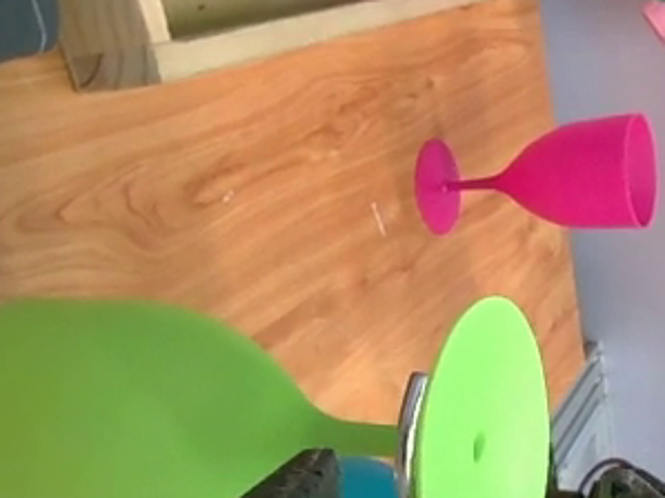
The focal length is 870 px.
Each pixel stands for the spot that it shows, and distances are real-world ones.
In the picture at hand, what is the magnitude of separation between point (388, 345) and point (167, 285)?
217mm

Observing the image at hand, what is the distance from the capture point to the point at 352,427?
233 mm

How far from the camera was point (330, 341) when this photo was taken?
572 millimetres

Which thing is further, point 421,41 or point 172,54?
point 421,41

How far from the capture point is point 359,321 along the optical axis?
0.601 meters

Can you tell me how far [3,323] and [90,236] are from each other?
0.147 m

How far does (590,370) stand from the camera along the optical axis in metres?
1.013

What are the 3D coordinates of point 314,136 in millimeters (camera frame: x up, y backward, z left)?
(70, -570, 9)

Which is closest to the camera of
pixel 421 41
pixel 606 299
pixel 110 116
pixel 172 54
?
pixel 172 54

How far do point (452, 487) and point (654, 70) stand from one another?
0.811 meters

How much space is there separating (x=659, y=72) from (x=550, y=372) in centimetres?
33.6

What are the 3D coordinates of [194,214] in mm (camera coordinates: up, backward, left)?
(17, -478, 71)

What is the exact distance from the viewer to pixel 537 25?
89.6 centimetres

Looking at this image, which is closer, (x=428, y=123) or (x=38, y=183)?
(x=38, y=183)

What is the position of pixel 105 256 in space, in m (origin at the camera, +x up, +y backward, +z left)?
(-0.005, -0.428, 0.104)

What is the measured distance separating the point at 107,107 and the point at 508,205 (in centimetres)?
47.2

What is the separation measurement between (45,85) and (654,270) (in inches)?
30.02

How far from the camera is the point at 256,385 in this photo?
245 millimetres

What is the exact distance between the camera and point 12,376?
0.259 metres

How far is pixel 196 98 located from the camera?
1.591ft

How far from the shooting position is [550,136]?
2.073ft

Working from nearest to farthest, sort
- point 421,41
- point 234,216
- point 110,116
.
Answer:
1. point 110,116
2. point 234,216
3. point 421,41

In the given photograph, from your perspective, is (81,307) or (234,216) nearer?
(81,307)
